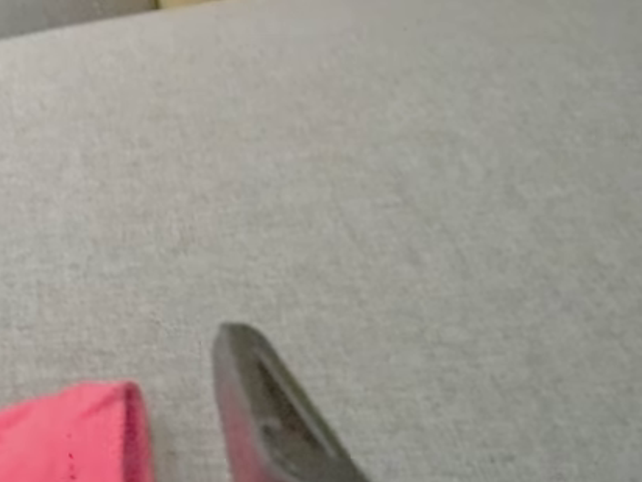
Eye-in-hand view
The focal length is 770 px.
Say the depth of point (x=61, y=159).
27 cm.
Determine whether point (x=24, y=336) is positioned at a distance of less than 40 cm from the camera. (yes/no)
yes
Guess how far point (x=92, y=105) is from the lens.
About 30 cm.
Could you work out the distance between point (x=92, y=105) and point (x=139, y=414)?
That's roughly 15 cm.
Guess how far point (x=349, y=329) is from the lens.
22 cm, roughly.
